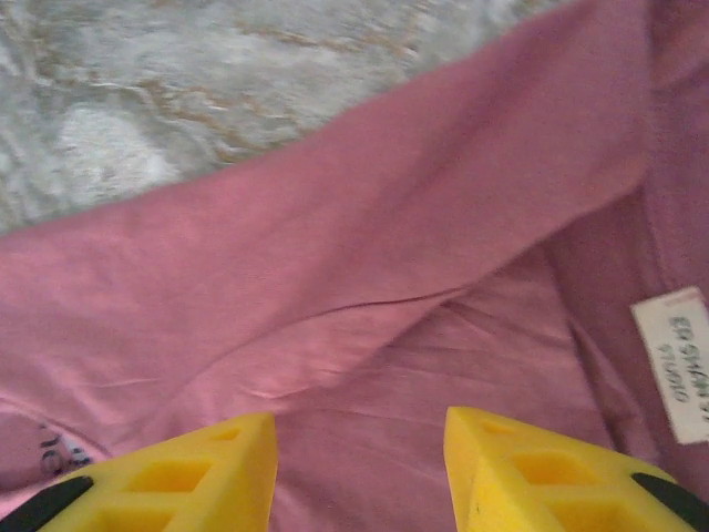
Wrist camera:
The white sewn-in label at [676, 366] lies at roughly 121 millimeters from the camera.
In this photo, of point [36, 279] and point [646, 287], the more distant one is point [36, 279].
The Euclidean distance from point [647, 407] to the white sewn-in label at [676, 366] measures 14 millimeters.
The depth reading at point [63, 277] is 206 millimeters.
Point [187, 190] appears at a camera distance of 177 millimeters.
